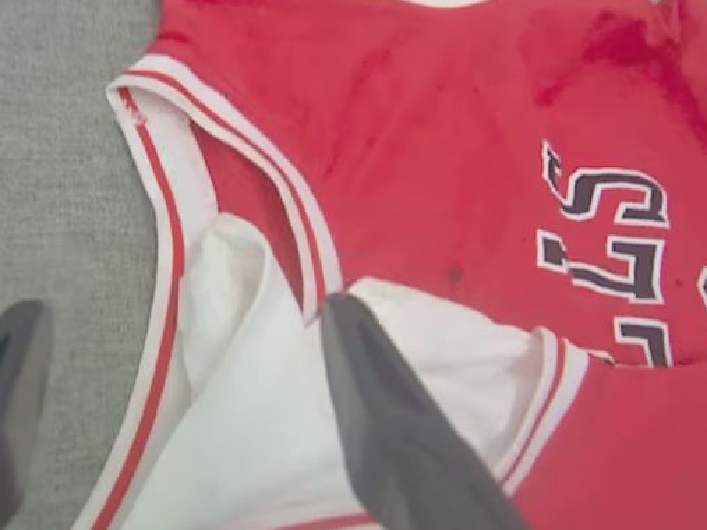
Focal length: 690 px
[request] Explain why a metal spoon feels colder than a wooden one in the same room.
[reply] Metal conducts heat away from your hand faster than wood does.
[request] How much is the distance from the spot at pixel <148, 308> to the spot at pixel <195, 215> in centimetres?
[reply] Roughly 3.3 centimetres
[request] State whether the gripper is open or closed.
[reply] The gripper is open, with a wide gap between its two fingers.
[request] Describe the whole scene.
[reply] Red and white sleeveless clothing with striped trim lies crumpled on a grey, fabric-like surface. Dark letters with white outlines run along the red fabric on the right. Two dark, blurry gripper fingers reach in from the bottom and left edges.
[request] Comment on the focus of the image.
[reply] Somewhat soft, with blurry gripper fingers
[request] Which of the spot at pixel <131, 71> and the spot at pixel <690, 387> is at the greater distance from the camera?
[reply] The spot at pixel <690, 387>
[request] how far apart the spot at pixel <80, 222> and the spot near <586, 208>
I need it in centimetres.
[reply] Roughly 18.3 centimetres
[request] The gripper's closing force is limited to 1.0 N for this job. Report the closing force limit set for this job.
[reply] 1.0 N
